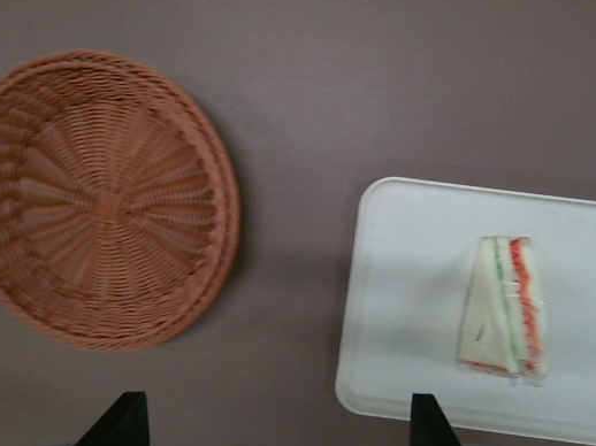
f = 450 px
Please report the left/right offset of the sandwich from the gripper. Report lengths in millimeters. Number only. Count right as positive.
Answer:
211
The basket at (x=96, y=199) — how much sideways and how much up or down to line up in millimeters? Number only. Positive means right and down.
Answer:
(-220, -60)
Please report the distance between the fingertips and the tray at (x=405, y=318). Report lengths in millimeters. Number only.
Answer:
341
How far away along the pointing direction is the basket from the gripper fingertips in millimeters? Number only.
Answer:
324
In gripper-forward terms, how far away is the sandwich from the tips in millimeters? Number only.
Answer:
299
